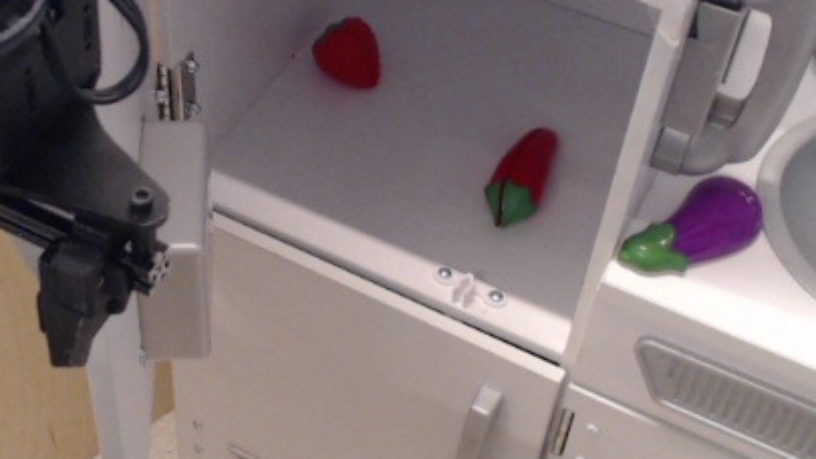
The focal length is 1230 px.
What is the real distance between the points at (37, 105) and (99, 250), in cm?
3.7
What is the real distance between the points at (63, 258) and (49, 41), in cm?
5.1
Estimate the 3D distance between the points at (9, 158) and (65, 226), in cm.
2.5
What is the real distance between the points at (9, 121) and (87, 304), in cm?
5.0
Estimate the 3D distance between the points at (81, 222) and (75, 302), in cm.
2.1
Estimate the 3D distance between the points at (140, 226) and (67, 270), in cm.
2.4
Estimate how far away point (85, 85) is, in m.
0.304
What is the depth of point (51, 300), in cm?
30.0
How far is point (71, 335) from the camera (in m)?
0.309
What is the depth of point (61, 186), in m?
0.282
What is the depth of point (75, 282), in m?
0.288
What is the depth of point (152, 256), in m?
0.293
